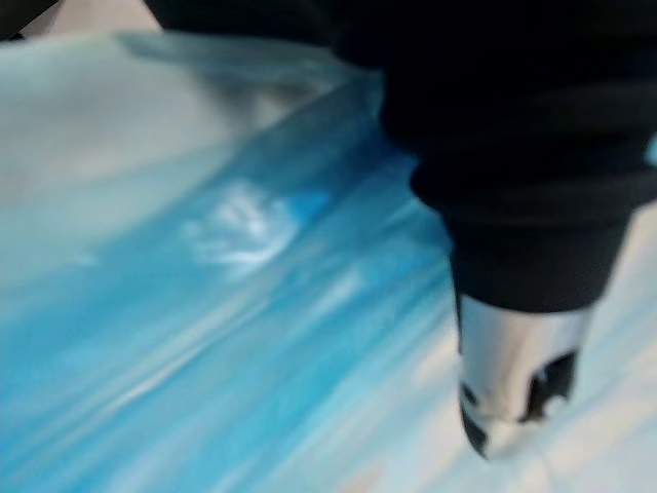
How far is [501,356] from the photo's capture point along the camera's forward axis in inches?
7.32
